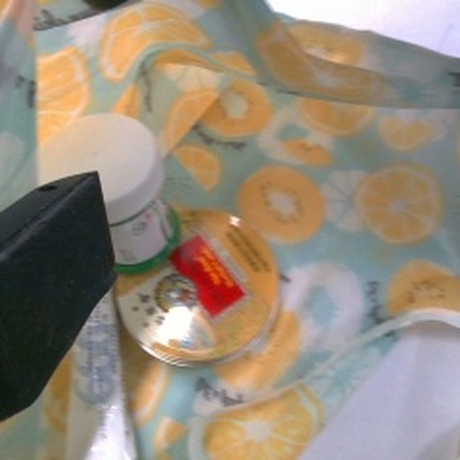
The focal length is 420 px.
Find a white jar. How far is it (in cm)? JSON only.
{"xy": [104, 144], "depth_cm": 14.3}
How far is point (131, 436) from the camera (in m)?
0.17
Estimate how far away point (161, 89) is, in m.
0.23
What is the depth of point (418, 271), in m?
0.22
